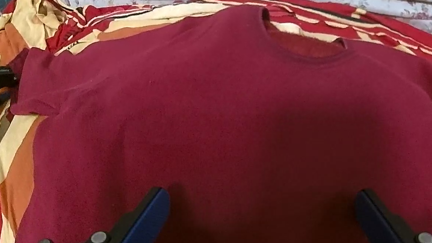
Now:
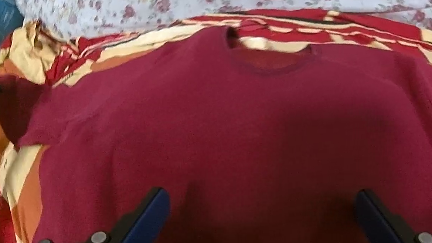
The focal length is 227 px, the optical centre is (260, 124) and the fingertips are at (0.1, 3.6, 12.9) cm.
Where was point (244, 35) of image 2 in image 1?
[272, 19]
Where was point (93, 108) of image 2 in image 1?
[99, 80]
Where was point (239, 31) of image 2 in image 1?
[269, 15]
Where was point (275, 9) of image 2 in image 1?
out of view
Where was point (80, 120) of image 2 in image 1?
[83, 91]
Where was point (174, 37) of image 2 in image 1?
[194, 13]
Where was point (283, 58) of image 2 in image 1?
[322, 47]
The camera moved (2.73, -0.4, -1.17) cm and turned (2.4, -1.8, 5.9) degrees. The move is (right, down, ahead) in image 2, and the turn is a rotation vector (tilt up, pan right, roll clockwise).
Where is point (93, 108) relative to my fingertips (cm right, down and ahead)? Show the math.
Same point in image 1: (99, 80)
Lens distortion: too large to triangulate
Depth by eye ≈ 18.7 cm
Right of the camera ≈ -17.3 cm
Down from the camera ≈ -1.7 cm
Offset = (right, down, depth) − fingertips = (-17.3, -1.7, 18.7) − (0.1, 3.6, 12.9) = (-17.4, -5.3, 5.8) cm
Between the fingers? no
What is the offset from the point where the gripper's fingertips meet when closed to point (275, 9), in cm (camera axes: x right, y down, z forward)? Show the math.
Same point in image 1: out of view, so can't triangulate
Depth by eye ≈ 29.7 cm
Right of the camera ≈ 2.1 cm
Down from the camera ≈ -16.6 cm
Offset = (right, down, depth) − fingertips = (2.1, -16.6, 29.7) − (0.1, 3.6, 12.9) = (2.0, -20.2, 16.8) cm
Between the fingers? no
